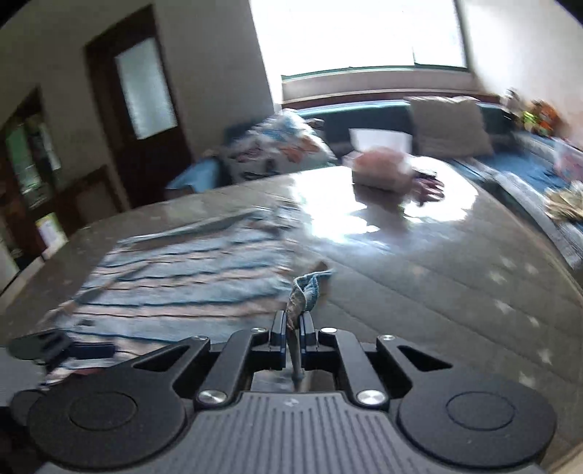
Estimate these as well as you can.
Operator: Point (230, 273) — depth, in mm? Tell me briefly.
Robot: The distance between the lens and point (230, 273) is 360 millimeters.
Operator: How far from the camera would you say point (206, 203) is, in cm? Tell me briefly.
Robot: Looking through the camera, point (206, 203) is about 63.1 centimeters away.
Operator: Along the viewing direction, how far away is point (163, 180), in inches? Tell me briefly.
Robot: From the lens, point (163, 180) is about 92.3 inches away.
